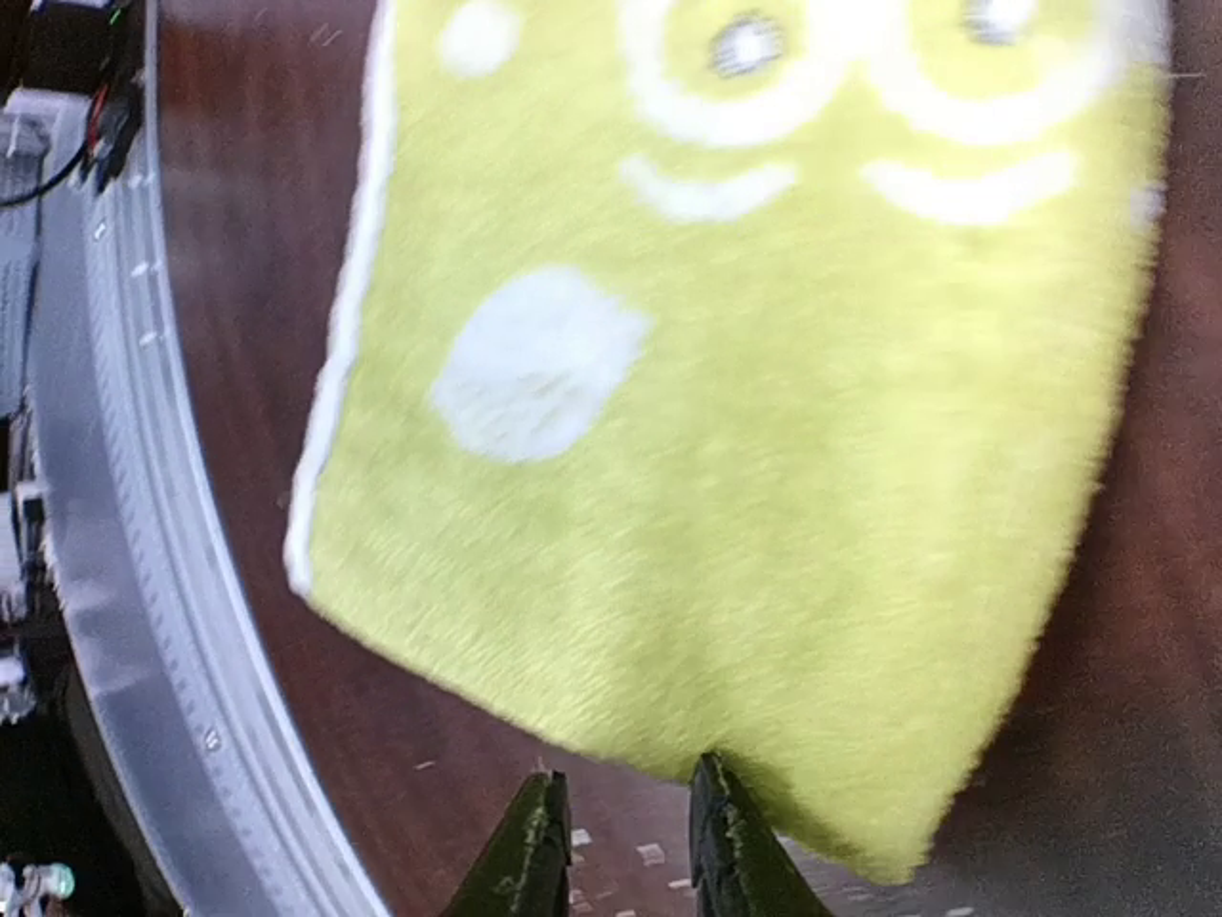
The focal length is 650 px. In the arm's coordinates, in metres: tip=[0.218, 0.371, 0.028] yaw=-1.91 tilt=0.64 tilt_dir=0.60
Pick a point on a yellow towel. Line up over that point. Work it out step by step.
Yellow towel: pixel (739, 304)
Spot straight below the gripper: (654, 780)
Offset right in the picture ≈ 0.013 m
Offset up in the picture ≈ 0.075 m
Picture right, in the arm's axes = (cos(yaw), sin(yaw)) = (cos(-1.91), sin(-1.91)) = (-0.333, -0.943)
Picture up, in the arm's axes = (-sin(yaw), cos(yaw)) = (0.943, -0.333)
Move = offset right × picture right + offset up × picture up = 0.013 × (-0.333, -0.943) + 0.075 × (0.943, -0.333) = (0.066, -0.037) m
Target = tip + move = (0.218, 0.371) + (0.066, -0.037) = (0.284, 0.334) m
Distance to move = √(0.066² + (-0.037)²) = 0.076 m
Lined up before the move (within 0.02 m)? 0.076 ≥ 0.02, so no
